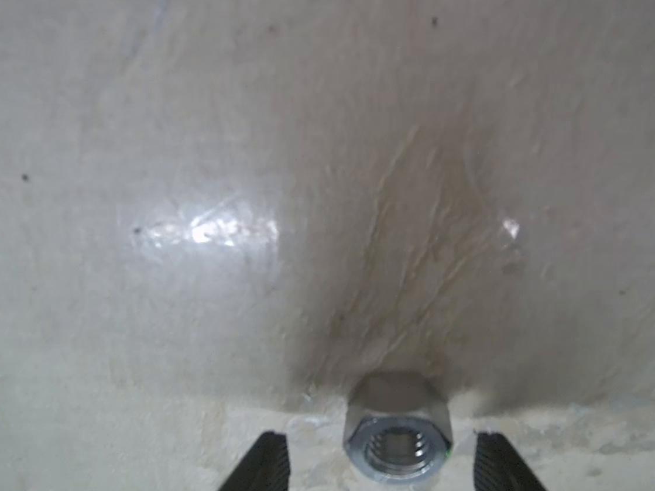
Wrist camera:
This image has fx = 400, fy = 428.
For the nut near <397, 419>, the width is 2.6 cm.
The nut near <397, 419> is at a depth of 9.1 cm.
